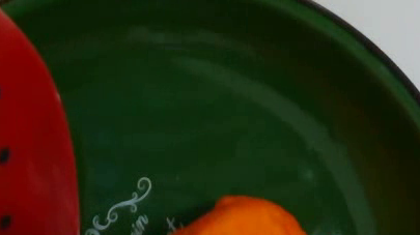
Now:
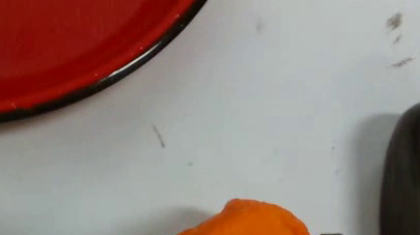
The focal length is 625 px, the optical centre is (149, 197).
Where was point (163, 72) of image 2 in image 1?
out of view
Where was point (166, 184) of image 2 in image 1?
out of view
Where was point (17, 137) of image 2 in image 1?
out of view
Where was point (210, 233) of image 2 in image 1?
moved
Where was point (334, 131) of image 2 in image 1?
out of view
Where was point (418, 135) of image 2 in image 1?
out of view
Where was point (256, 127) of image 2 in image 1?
out of view
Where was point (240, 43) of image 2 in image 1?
out of view
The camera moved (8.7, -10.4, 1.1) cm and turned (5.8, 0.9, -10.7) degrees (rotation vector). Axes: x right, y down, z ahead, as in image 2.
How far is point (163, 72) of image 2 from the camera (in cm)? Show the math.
In image 1: out of view, so can't triangulate
Estimated depth ≈ 26.5 cm
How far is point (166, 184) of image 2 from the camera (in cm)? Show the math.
In image 1: out of view, so can't triangulate
Estimated depth ≈ 25.4 cm
